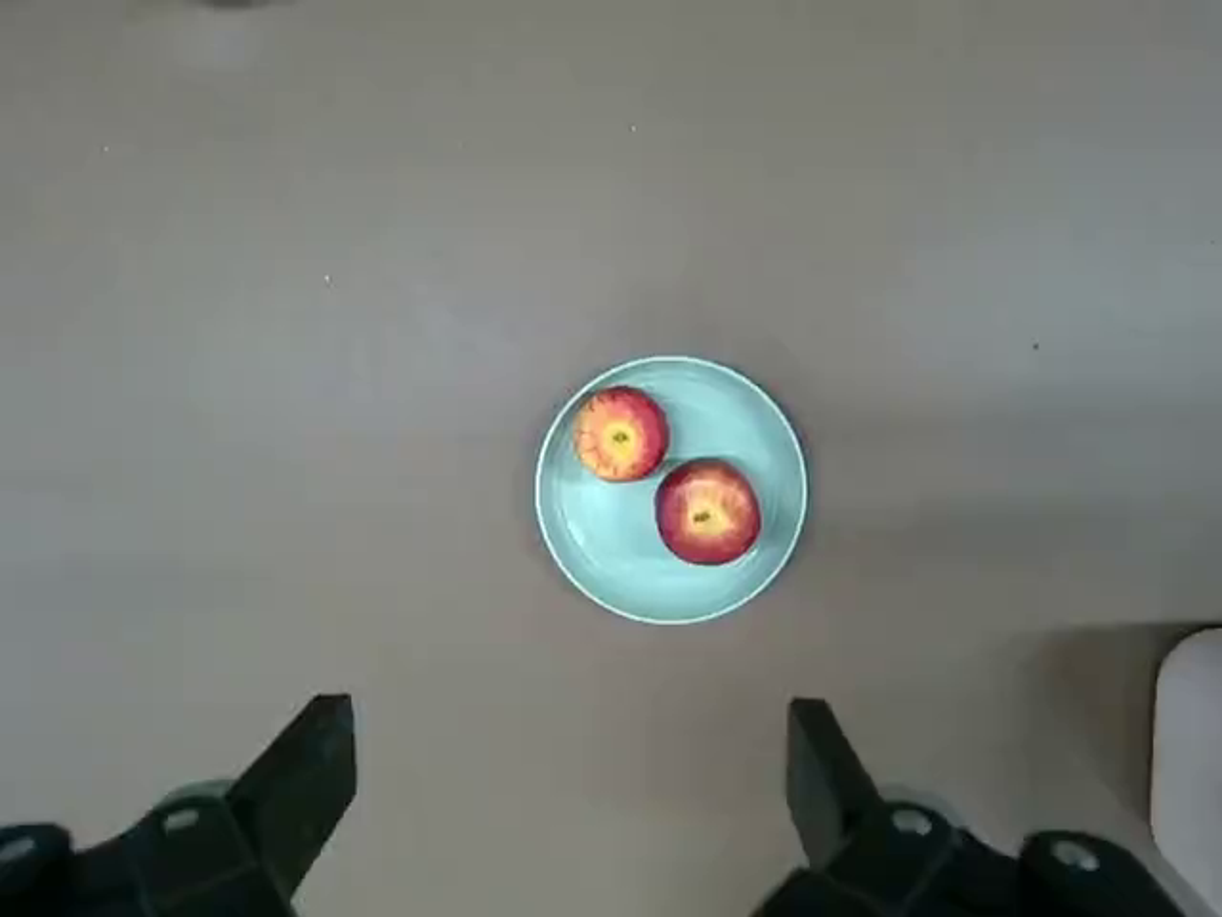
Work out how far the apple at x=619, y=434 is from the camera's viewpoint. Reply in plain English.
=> 0.509 metres or so.
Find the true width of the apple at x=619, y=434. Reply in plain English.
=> Maybe 0.063 metres.
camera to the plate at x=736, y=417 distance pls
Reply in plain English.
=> 0.552 metres from the camera.
